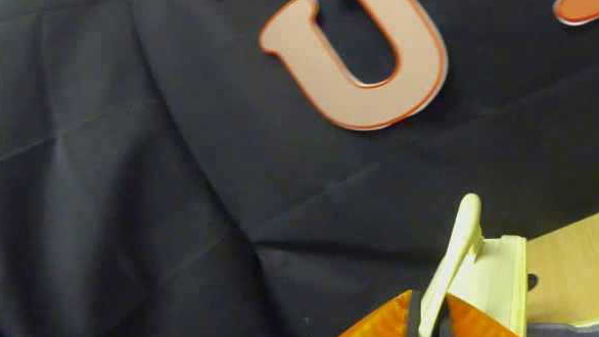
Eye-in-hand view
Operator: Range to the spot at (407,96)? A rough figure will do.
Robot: Looks like 0.51 meters.
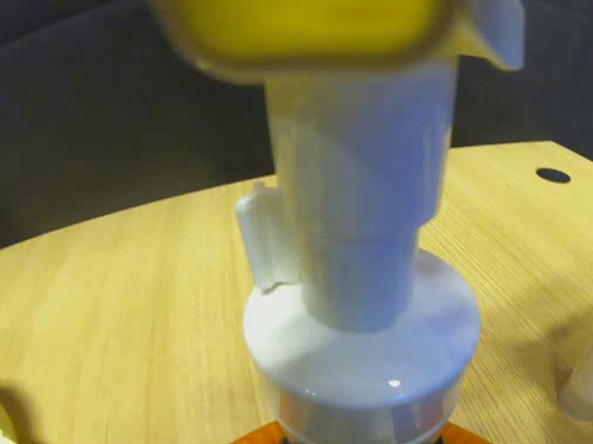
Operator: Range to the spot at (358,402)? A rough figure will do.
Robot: Looks like 0.06 meters.
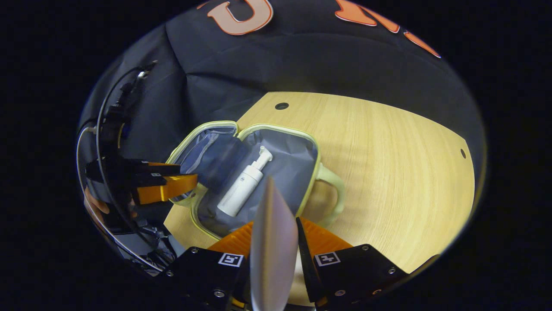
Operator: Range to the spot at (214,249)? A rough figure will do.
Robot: Looks like 0.07 meters.
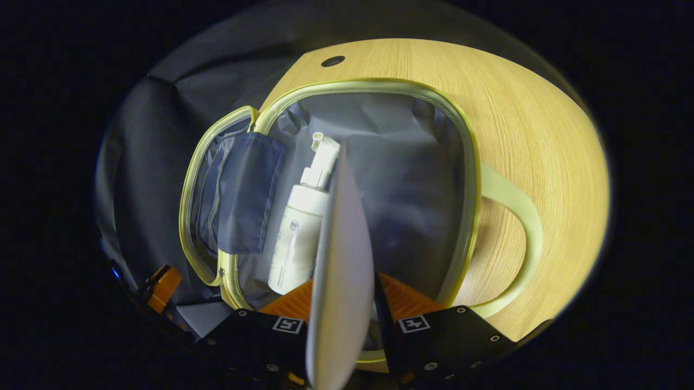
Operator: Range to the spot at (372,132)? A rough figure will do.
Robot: Looks like 0.19 meters.
